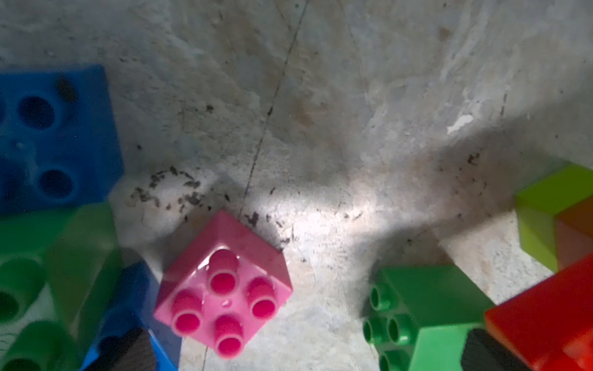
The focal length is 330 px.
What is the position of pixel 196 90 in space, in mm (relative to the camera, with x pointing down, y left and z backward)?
(-29, 32, -105)

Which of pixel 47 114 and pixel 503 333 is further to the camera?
pixel 503 333

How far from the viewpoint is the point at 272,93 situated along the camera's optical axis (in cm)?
11.0

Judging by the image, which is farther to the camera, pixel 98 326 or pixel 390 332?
pixel 390 332

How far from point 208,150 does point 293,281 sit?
6.3cm

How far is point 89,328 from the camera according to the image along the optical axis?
3.66 inches

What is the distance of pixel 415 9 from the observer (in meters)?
0.108

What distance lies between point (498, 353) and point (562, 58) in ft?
0.370

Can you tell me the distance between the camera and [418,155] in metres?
0.130

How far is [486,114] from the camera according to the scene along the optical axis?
129 millimetres

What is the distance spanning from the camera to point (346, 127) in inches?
4.71

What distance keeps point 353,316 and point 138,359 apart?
0.092 metres

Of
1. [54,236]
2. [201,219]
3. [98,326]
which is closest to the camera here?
[54,236]

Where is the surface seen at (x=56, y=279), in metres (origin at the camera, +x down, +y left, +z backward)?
(0.019, 0.054, -0.078)

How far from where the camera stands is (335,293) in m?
0.148

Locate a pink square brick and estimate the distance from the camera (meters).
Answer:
[225, 300], 0.113 meters

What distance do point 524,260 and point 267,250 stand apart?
0.436 feet

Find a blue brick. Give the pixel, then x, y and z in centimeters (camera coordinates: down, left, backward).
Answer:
[21, 137], at (-1.1, 6.6, -8.1)

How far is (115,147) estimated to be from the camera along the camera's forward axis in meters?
0.101

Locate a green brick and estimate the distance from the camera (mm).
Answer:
(427,324), 121 mm
